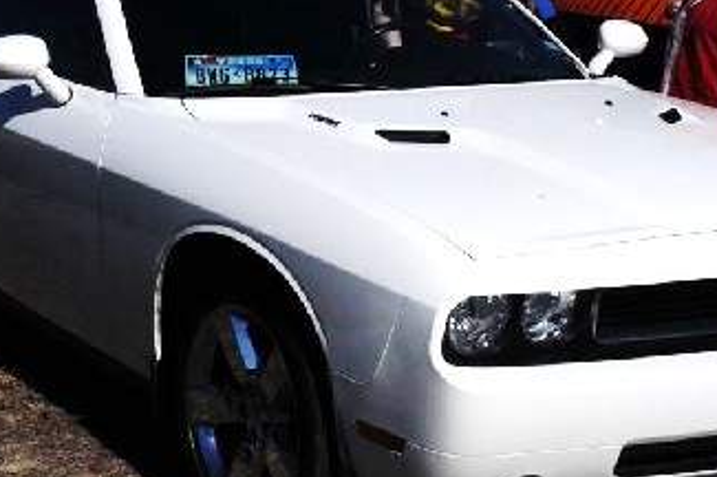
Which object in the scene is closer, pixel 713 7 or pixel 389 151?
pixel 389 151

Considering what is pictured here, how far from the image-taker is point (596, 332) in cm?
339

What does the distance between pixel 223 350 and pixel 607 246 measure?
0.99 m

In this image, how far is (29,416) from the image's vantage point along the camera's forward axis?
493 centimetres

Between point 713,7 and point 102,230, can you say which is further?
point 713,7

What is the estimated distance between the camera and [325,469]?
12.0ft

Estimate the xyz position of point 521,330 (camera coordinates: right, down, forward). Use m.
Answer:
(0.33, 0.18, 3.34)

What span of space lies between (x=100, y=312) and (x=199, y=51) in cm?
75

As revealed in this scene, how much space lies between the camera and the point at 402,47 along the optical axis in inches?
187

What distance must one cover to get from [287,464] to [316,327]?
0.42 metres

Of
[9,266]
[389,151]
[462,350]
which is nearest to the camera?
[462,350]

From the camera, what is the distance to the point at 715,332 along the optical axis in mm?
3476

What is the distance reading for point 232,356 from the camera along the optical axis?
12.7ft

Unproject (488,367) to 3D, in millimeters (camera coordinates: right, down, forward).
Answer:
(260, 257, 3317)

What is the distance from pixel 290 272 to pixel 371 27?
4.54 feet

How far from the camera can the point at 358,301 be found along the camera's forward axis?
3.39m

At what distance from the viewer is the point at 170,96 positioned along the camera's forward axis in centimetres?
433

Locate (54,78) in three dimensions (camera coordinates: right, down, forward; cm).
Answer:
(-83, -44, 452)

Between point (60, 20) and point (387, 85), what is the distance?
1.00m

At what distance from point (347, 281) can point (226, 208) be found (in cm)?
48

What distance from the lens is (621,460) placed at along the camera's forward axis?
136 inches

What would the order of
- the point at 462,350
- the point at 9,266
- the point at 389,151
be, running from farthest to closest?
the point at 9,266
the point at 389,151
the point at 462,350
